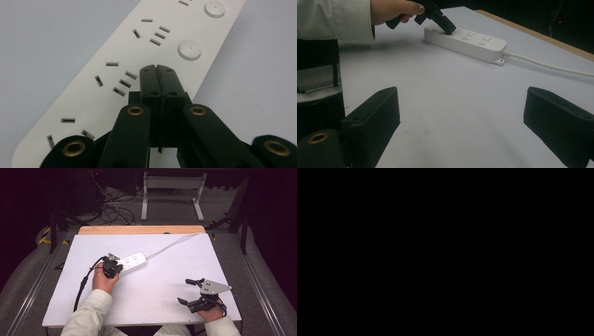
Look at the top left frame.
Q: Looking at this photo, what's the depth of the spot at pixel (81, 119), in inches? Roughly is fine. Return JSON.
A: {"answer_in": 4}
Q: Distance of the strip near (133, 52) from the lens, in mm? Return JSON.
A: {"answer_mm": 124}
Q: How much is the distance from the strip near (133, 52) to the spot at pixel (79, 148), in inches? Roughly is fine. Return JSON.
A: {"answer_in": 3}
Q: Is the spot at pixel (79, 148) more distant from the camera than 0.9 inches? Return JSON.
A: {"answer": true}
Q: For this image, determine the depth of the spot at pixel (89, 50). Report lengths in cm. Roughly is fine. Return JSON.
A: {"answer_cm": 16}
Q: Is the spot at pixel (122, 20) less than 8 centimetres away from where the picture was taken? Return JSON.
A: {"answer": false}
